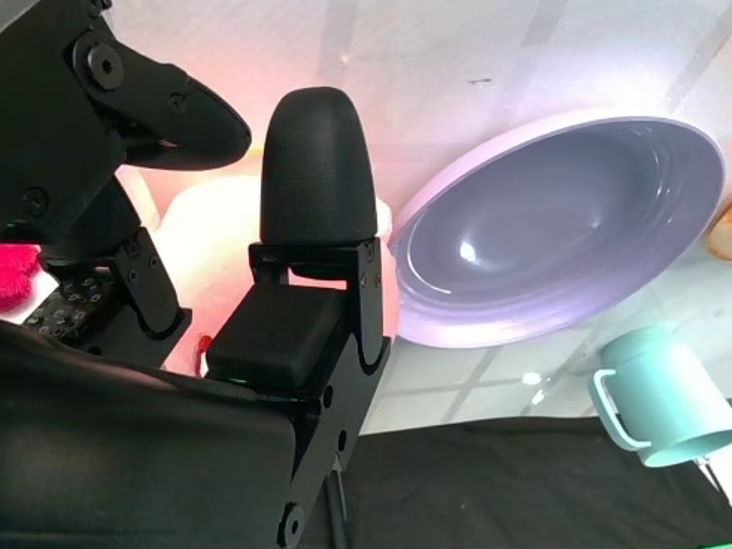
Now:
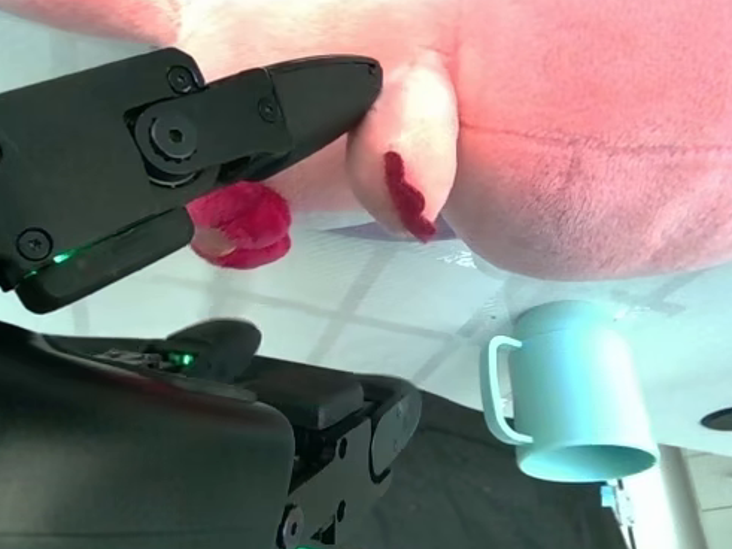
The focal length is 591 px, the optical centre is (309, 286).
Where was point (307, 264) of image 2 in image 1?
[443, 361]
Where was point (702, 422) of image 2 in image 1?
out of view
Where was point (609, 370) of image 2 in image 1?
[686, 376]
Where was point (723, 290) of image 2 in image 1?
out of view
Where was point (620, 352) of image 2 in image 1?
[688, 357]
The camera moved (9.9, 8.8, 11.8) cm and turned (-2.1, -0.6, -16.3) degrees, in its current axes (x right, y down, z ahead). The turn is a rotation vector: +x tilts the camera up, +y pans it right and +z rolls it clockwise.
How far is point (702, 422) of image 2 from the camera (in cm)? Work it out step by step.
In image 1: out of view, so can't triangulate
Depth by eye ≈ 53.9 cm
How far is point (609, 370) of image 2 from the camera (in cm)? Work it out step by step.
In image 1: (686, 376)
Lens distortion: small
With the camera's turn undone = (686, 376) rotated by (2.1, 0.6, 16.3) degrees = (654, 457)
Disparity in y = 457 − 370 = 87 px
Pixels from centre = 457 − 286 = 171 px
Depth = (focal length × move down − pixels from centre × move ahead) / disparity = (591 × 8.8 − 171 × 11.8) / 87 = (5200.8 − 2017.8) / 87 = 3183 / 87 = 36.6 cm
